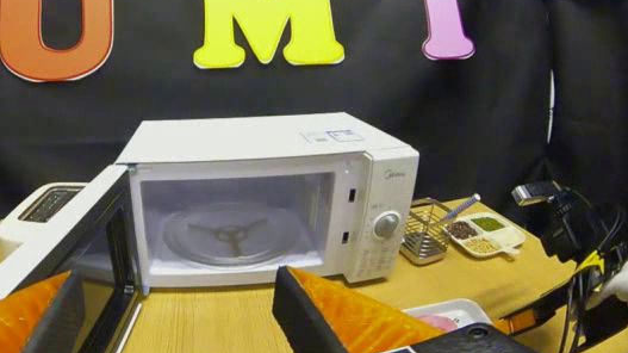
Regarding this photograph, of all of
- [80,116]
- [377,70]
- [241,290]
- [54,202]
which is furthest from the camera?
[377,70]

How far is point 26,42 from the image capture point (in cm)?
54.8

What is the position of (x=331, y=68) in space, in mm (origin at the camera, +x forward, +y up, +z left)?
(819, 266, -48)

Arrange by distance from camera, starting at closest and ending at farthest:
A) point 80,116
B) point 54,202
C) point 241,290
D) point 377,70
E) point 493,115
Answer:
point 54,202
point 241,290
point 80,116
point 377,70
point 493,115

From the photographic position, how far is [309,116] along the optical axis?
0.68m

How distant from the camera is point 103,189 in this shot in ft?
1.09

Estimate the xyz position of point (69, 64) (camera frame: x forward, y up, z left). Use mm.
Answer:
(604, 243, 474)

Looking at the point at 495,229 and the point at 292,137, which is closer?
the point at 292,137

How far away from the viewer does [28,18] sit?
20.96 inches

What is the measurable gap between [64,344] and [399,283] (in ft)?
1.79

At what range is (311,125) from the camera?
609 millimetres

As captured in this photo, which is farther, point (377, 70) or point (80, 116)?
point (377, 70)

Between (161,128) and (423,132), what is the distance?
64.2 centimetres

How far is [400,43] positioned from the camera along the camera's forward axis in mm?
837

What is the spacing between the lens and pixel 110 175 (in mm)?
367

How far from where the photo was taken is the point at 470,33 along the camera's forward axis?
88.8 cm

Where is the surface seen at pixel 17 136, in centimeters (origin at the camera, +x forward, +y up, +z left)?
(60.0, 7.3, 59.6)

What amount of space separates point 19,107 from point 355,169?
2.157 ft

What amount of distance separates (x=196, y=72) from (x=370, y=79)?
0.39m

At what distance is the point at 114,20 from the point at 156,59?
12.7cm

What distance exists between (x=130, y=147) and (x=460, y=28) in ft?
2.78

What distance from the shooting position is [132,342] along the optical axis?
398 mm
